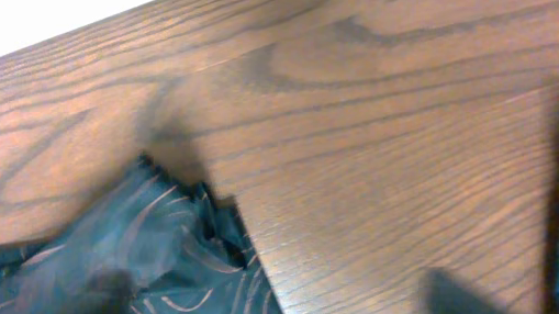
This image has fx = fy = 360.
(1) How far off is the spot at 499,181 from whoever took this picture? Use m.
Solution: about 0.257 m
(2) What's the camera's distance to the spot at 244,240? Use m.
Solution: about 0.259 m
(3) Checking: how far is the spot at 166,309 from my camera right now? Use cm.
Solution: about 25.6 cm
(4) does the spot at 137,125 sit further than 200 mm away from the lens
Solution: yep
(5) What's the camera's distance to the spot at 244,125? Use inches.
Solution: about 10.4 in
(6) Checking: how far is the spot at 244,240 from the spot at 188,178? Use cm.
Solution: about 6.2 cm
